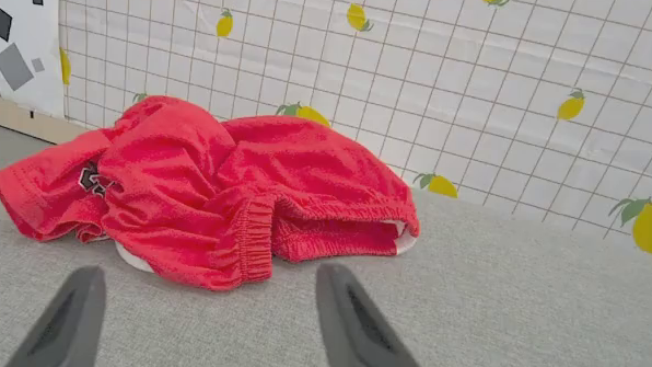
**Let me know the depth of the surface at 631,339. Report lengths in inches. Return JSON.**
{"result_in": 14.3}

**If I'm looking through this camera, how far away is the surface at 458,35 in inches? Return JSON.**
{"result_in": 36.8}

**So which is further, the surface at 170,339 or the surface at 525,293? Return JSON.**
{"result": "surface at 525,293"}

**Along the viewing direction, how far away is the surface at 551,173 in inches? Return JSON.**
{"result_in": 38.8}

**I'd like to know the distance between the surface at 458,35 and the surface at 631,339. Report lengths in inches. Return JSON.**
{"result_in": 25.9}

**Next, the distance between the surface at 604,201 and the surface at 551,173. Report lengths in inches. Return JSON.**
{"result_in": 3.6}

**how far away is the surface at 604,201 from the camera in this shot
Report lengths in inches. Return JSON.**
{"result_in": 38.9}

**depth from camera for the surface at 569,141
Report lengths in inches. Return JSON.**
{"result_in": 37.9}

